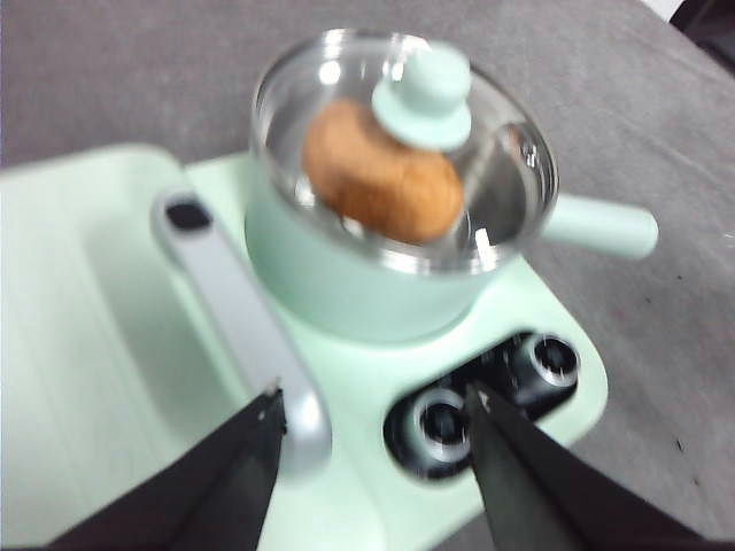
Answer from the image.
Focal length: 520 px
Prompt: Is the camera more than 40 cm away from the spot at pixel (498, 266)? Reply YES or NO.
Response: NO

